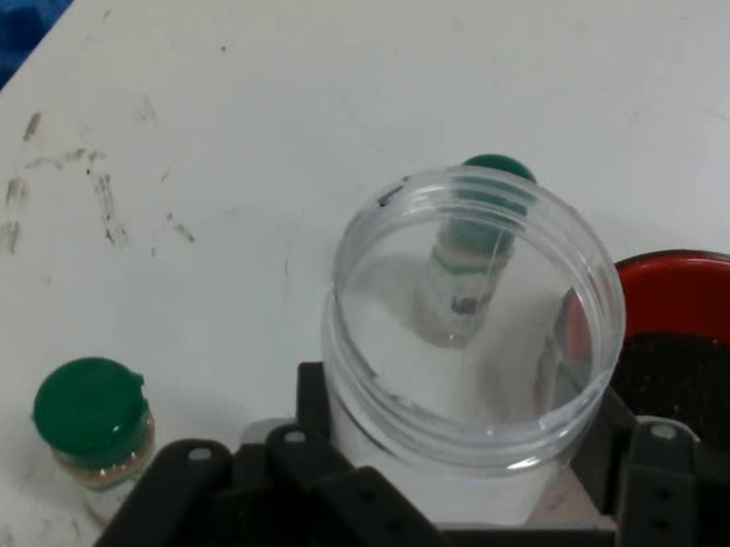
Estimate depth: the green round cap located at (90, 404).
The camera is 27.5 cm from the green round cap located at (90, 404).
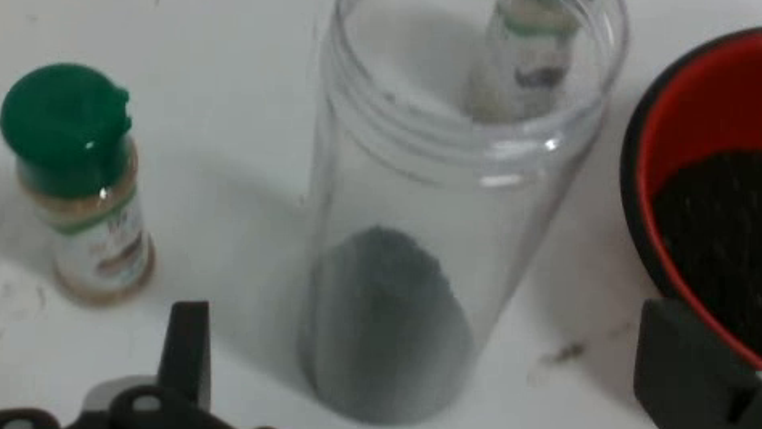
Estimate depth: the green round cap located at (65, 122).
The camera is 28.2 cm from the green round cap located at (65, 122).
